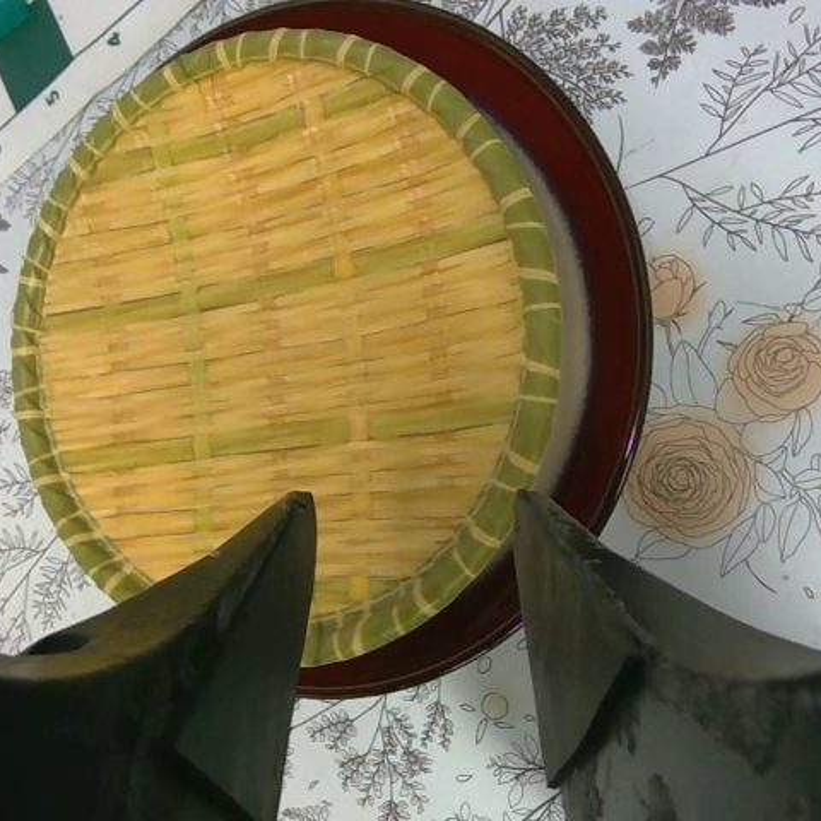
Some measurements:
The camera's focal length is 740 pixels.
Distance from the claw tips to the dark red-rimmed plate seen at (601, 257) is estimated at 84 millimetres.
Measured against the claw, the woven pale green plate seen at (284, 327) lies left.
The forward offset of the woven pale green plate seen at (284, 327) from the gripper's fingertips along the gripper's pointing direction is 81 millimetres.
